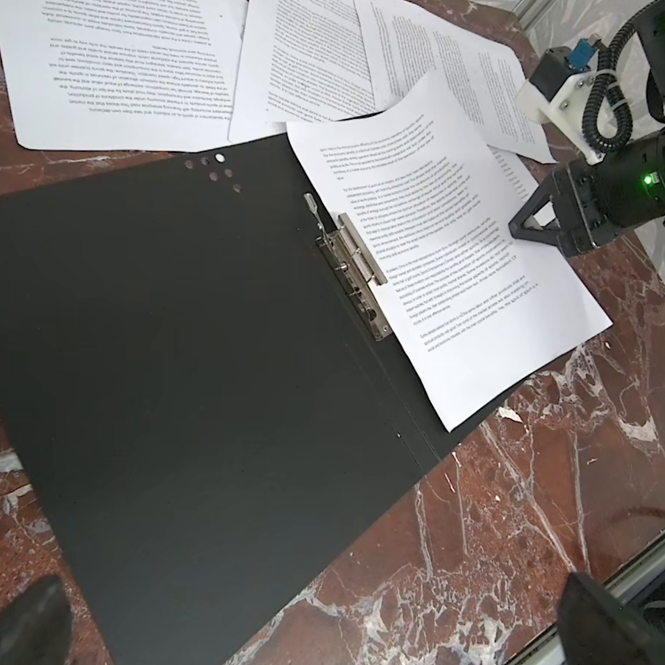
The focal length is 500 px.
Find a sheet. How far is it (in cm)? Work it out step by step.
Position in the image: (486, 300)
Edges: (384, 112), (527, 374)
Span in pixels = √((527 − 384)² + (374 − 112)²) = 298 px
Physical span ≈ 30.4 cm
Depth = focal length × physical span / span in pixels = 500 × 30.4 / 298 = 51.0 cm
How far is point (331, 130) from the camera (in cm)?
50.4
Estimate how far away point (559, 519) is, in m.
0.44
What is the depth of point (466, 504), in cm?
40.3
